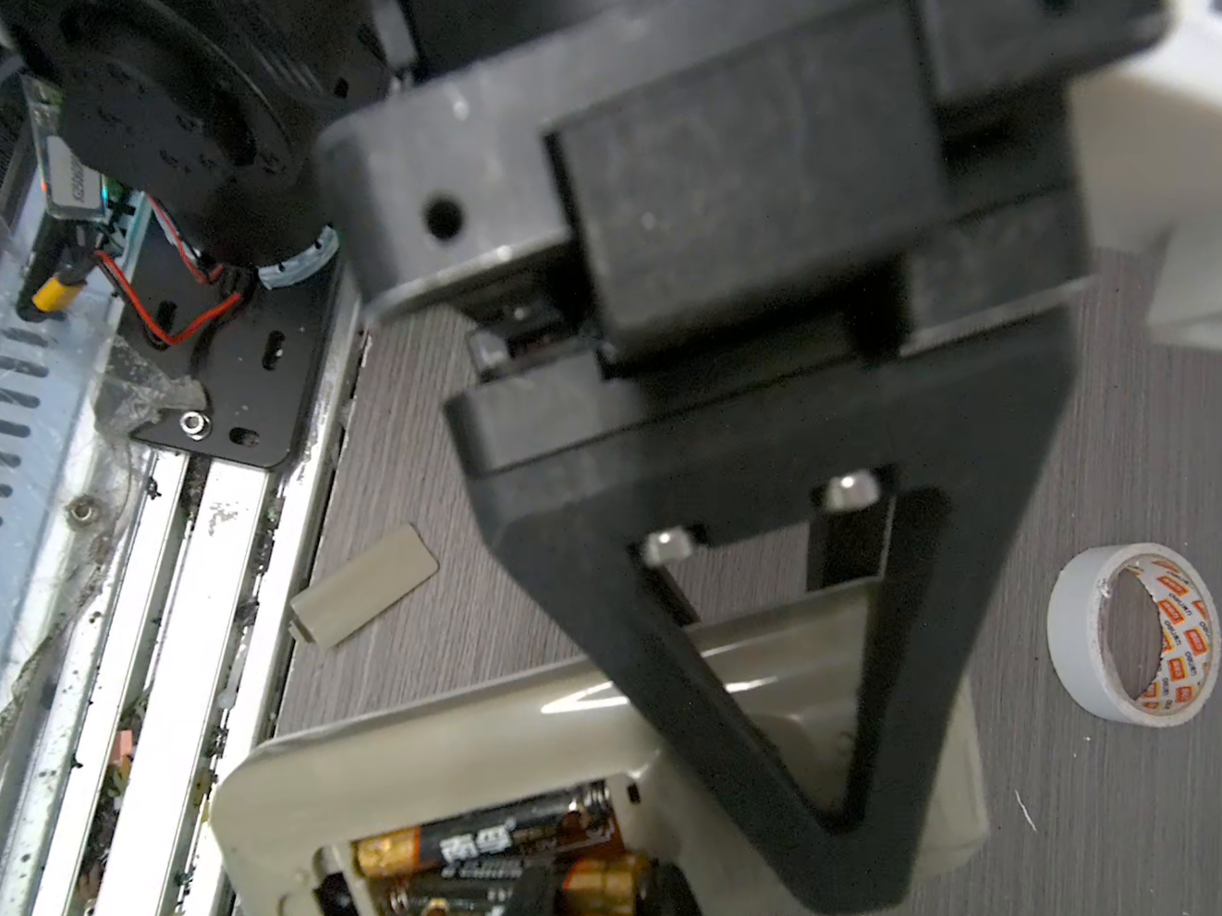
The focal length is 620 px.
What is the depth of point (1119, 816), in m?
0.349
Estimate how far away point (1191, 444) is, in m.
0.387
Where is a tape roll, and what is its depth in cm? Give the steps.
Position in the image: (1171, 702)
Endpoints: (1047, 635), (1221, 635)
Size in the image = 1221 - 1047 = 174 px
Real size ≈ 10.0 cm
Distance = focal length * real size / size in the image = 620 * 10.0 / 174 = 35.6 cm
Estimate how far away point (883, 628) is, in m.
0.085
